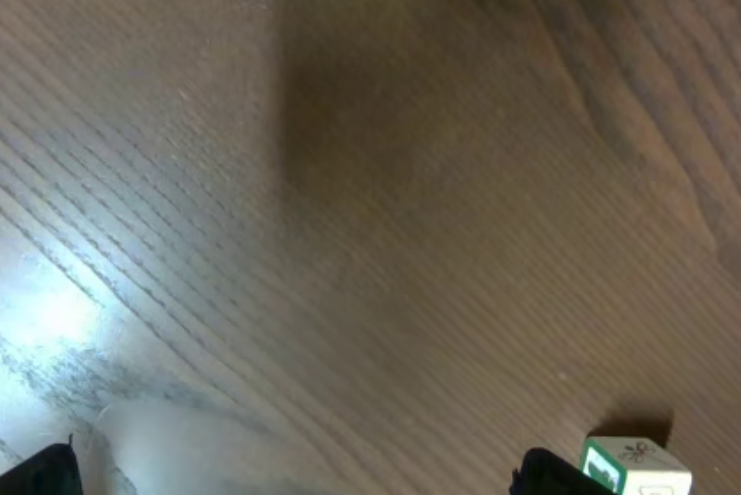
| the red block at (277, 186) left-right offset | not in the image |
